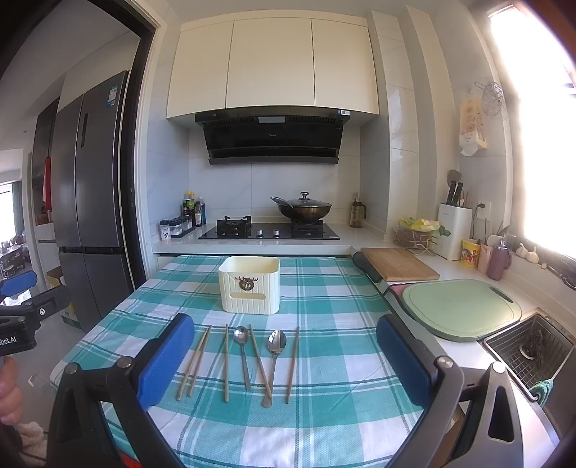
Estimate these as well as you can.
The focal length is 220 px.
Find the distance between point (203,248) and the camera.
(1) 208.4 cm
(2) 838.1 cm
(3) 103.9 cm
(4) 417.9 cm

3

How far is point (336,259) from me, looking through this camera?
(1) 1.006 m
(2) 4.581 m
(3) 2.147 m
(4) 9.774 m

1

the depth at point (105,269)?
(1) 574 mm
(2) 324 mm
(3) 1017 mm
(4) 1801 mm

3

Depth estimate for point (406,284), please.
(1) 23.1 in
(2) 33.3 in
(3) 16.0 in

1

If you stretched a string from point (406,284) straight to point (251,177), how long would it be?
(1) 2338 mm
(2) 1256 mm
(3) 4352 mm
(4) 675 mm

2

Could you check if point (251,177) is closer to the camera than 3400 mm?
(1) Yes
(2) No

1

